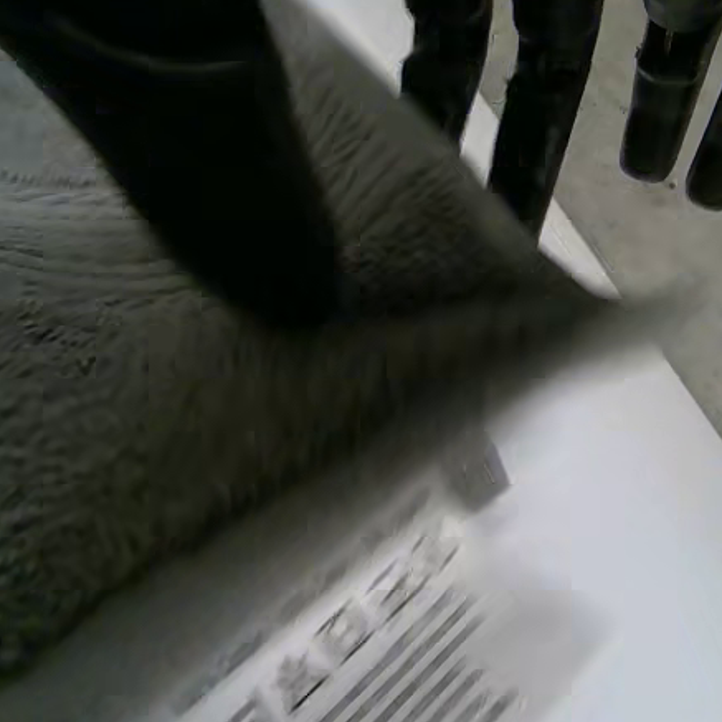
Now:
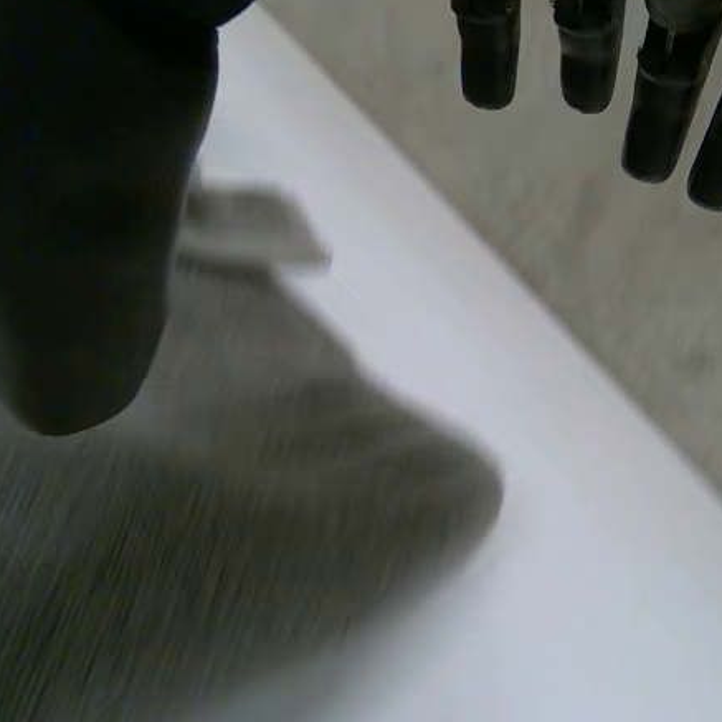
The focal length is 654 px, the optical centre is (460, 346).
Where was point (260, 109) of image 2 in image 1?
out of view
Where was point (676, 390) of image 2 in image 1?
[631, 222]
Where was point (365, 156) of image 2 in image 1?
out of view
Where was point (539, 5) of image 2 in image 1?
out of view
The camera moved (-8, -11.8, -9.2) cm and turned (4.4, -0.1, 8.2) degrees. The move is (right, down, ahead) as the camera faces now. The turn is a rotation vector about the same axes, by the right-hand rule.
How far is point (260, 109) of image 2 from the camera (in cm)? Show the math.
In image 1: out of view, so can't triangulate
Estimated depth ≈ 59.4 cm
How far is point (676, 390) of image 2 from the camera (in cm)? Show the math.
In image 1: (631, 222)
Lens distortion: small
With the camera's turn undone = (631, 222) rotated by (-4.4, 0.1, -8.2) degrees = (614, 250)
Disparity in y = 250 - 390 = -140 px
Pixels from centre = 250 - 346 = -96 px
Depth = (focal length · move down - pixels from centre · move ahead) / disparity = (654 · (-11.8) - (-96) · (-9.2)) / (-140) = (-7717.2 - 883.2) / (-140) = -8600.4 / (-140) = 61.4 cm
